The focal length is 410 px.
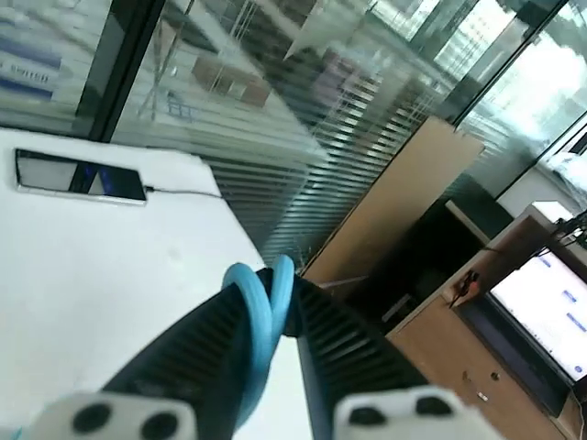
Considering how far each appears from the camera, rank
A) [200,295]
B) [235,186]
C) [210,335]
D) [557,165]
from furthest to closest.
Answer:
[557,165] → [235,186] → [200,295] → [210,335]

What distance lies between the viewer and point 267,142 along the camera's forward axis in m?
1.01

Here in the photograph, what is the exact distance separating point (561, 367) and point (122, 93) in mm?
1549

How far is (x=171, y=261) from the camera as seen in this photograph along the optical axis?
56.1 centimetres

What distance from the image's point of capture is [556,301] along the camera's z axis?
4.588 feet

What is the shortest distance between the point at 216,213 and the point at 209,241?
0.07m

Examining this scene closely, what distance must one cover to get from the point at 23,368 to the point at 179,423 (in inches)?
15.19

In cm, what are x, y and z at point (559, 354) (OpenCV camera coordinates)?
(88.4, 46.1, 142.3)

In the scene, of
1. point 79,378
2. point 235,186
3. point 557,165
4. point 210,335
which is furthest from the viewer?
point 557,165

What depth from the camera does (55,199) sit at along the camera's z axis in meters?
0.53

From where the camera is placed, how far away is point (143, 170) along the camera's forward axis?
0.67m

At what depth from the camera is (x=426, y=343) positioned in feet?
4.66

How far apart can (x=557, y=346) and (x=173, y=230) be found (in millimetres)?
1407

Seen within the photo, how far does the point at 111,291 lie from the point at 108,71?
1.289 feet

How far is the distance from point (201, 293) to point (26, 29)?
0.45 metres

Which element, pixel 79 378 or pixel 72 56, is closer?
pixel 79 378

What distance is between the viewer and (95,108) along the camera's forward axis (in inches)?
27.96

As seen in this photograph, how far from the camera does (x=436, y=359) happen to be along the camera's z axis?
140.7 cm

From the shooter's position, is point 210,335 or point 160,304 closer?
point 210,335

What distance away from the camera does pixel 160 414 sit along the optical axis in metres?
0.07

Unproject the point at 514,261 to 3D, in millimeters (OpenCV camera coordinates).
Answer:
(725, 142, 1417)

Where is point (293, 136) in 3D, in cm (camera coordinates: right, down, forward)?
(-2.2, -21.4, 104.7)

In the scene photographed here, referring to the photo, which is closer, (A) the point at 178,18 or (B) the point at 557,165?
(A) the point at 178,18
